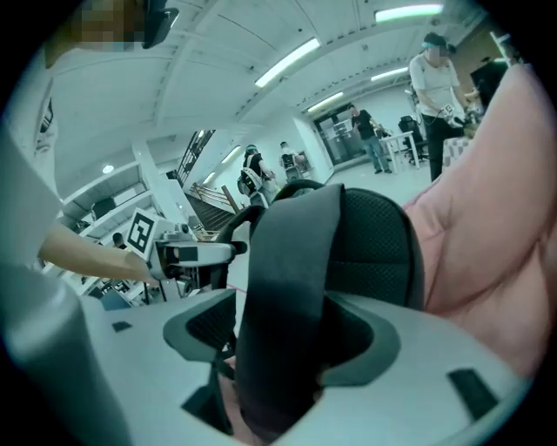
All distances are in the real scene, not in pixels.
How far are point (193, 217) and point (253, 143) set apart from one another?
3.113 metres

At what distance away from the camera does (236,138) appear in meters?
4.057

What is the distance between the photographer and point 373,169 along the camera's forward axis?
10.262ft

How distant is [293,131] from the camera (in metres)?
3.441

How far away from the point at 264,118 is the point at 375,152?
3386 millimetres

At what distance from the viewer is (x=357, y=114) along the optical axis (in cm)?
219.2

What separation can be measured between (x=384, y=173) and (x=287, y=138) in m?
2.862

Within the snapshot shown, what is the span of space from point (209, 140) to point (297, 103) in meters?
3.101

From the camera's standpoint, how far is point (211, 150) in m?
4.067

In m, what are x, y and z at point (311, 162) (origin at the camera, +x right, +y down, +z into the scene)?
(0.969, -1.910, 3.697)

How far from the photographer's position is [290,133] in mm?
3511

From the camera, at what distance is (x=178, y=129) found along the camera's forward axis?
6.044 ft

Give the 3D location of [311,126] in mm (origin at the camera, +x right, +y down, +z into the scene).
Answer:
(1265, -3904, 4406)

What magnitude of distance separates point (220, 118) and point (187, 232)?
12.006 ft

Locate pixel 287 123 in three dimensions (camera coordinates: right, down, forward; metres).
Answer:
(0.258, -3.088, 3.381)

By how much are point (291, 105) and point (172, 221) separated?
4641 mm

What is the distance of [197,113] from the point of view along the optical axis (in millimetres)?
2008

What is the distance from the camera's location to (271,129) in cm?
364.1
